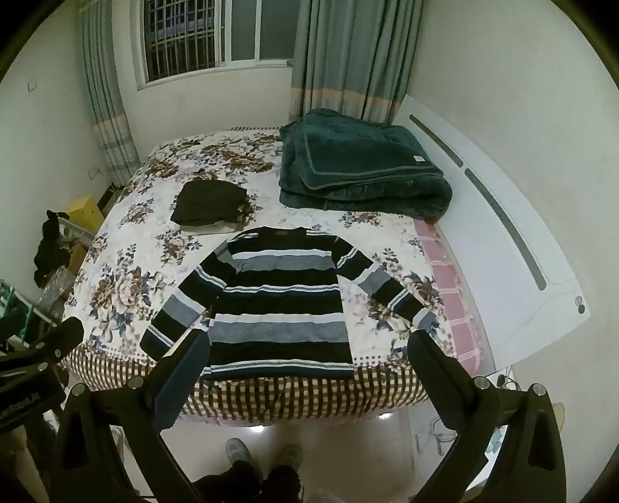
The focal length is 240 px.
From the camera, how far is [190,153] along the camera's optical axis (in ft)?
4.451

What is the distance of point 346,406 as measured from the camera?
62.3 centimetres

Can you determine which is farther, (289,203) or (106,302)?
(289,203)

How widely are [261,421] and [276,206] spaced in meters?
0.864

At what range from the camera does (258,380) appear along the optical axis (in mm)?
642

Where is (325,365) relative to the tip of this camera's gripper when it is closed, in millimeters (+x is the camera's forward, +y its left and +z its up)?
(558, -60, -260)

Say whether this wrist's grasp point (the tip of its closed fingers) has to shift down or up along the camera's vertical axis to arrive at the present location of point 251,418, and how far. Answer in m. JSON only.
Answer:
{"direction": "down", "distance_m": 0.398}

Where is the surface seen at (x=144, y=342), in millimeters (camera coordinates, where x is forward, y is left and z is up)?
(667, 533, -256)

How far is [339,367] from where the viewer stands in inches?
26.96

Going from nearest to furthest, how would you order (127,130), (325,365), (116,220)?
(325,365) < (116,220) < (127,130)

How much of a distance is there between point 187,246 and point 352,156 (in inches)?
29.97

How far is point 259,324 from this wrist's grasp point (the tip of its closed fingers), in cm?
65.6

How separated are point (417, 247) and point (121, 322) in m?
1.232

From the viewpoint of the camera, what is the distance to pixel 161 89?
1437mm

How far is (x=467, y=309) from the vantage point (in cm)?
82.9

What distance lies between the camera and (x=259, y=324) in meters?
0.754

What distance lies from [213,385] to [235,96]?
2.014 metres

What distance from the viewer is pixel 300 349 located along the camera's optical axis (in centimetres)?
71.4

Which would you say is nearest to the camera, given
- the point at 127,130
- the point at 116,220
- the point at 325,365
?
the point at 325,365

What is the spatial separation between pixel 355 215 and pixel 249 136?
3.186 ft

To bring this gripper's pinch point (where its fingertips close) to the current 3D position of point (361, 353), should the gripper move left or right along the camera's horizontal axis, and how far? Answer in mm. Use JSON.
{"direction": "right", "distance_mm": 176}

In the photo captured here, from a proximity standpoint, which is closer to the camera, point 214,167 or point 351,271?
point 351,271

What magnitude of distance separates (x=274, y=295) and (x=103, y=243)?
906 mm

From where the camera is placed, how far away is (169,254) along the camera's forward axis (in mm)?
886

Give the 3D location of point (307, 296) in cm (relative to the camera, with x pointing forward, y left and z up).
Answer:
(82.5, -1.1, -10.4)

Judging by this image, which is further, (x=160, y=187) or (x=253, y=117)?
(x=253, y=117)

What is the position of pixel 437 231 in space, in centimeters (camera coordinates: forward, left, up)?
(106.7, -64.9, 16.3)
